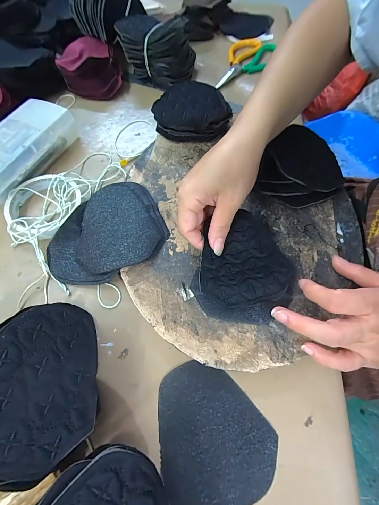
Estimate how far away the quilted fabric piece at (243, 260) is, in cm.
25.1
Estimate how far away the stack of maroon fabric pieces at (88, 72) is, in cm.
41.3
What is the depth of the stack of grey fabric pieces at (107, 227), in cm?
27.6
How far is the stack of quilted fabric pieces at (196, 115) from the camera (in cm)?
35.6
